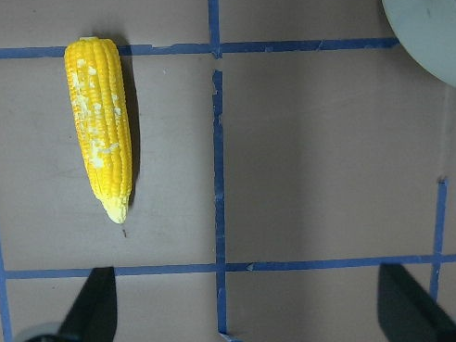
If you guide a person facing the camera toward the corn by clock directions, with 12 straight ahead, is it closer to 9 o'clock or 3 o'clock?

3 o'clock

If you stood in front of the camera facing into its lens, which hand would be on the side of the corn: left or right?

right

